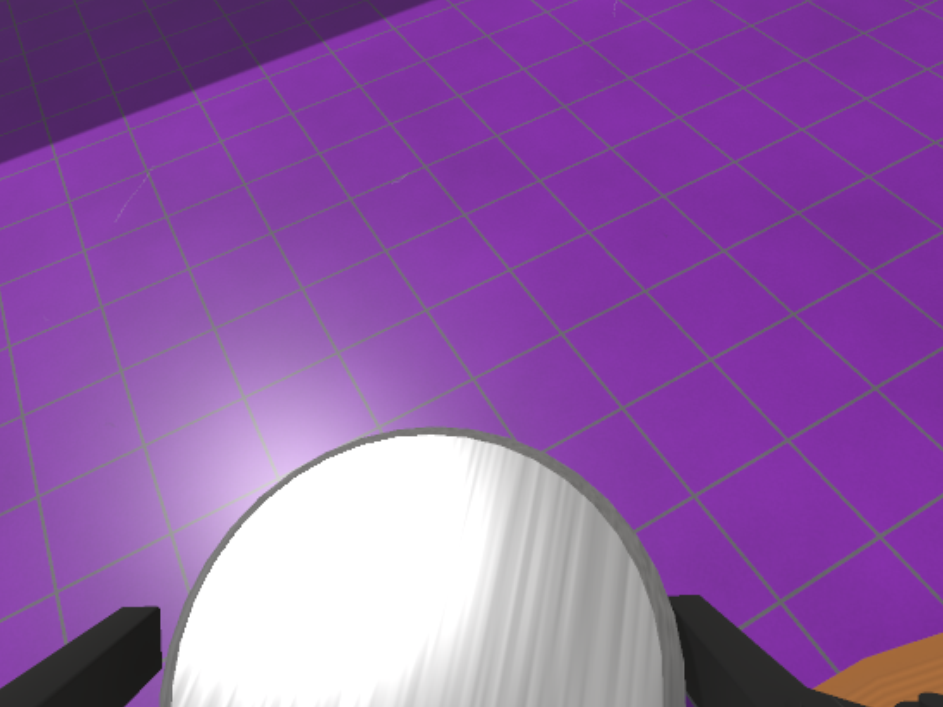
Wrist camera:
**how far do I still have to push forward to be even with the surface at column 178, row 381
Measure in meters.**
0.055

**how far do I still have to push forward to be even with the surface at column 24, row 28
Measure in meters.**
0.175

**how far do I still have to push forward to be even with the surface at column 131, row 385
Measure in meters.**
0.056

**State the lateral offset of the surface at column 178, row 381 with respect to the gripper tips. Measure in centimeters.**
left by 6.8

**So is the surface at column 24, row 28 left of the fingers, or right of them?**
left

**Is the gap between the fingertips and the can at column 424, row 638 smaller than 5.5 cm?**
Yes

